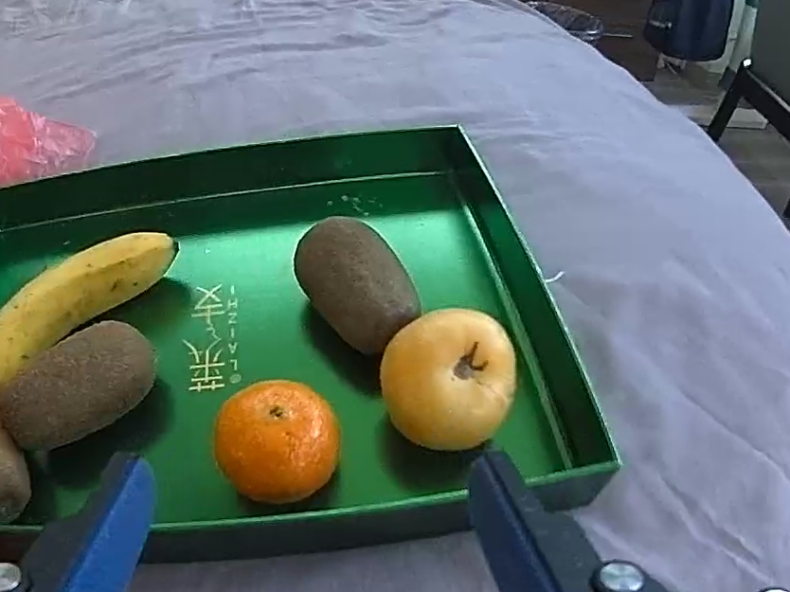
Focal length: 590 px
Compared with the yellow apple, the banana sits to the left in the photo.
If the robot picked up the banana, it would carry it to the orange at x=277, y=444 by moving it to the right in the frame.
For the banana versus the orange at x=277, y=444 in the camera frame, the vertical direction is up.
